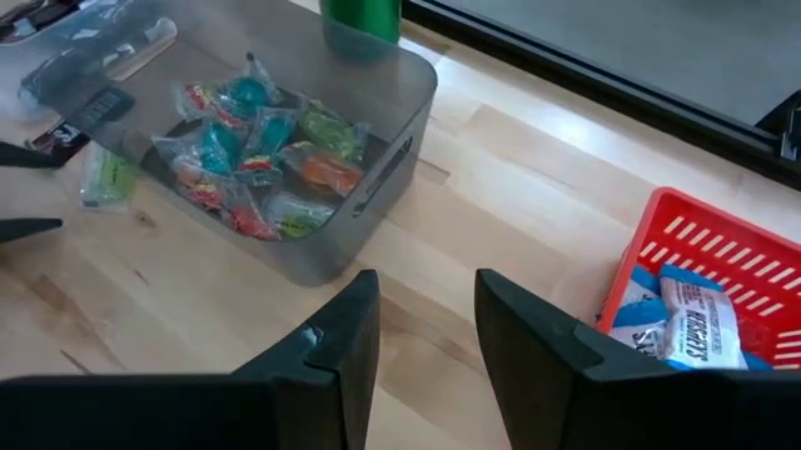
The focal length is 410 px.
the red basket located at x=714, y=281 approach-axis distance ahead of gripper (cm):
10.6
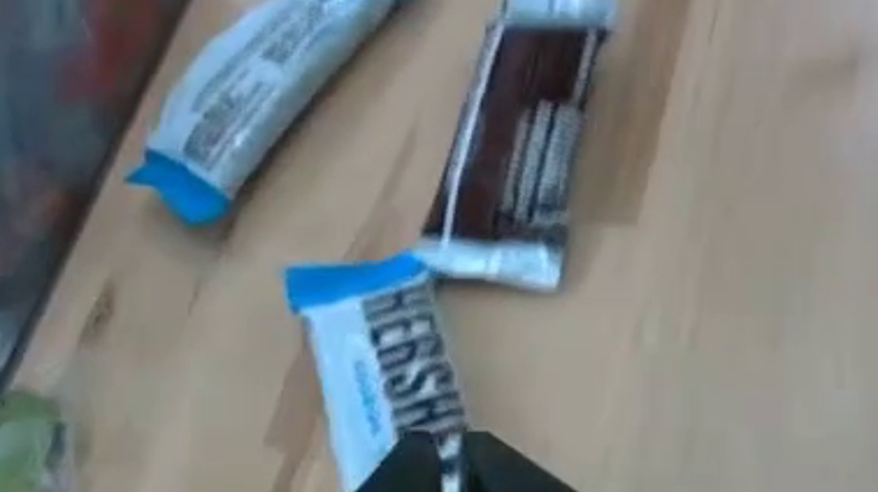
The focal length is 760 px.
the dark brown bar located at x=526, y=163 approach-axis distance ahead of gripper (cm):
6.9
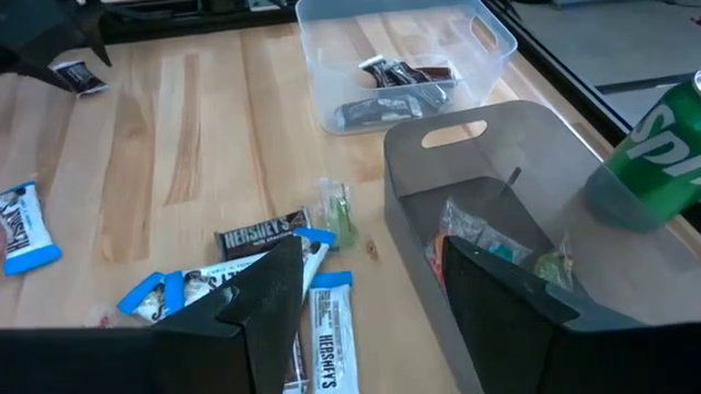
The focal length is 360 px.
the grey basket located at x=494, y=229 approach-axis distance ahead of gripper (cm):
17.2
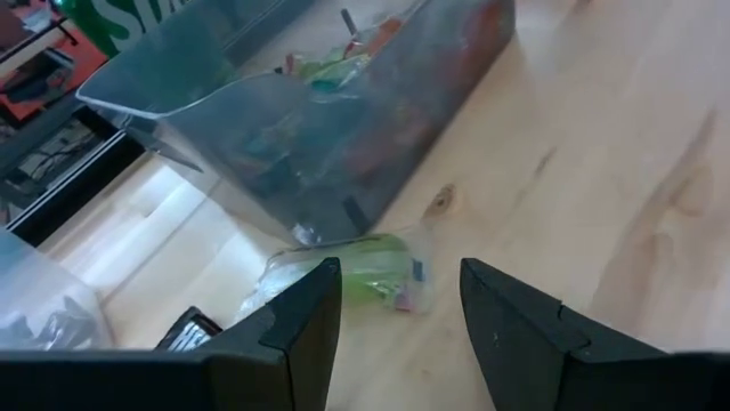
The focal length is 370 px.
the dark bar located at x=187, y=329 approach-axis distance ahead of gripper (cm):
2.5
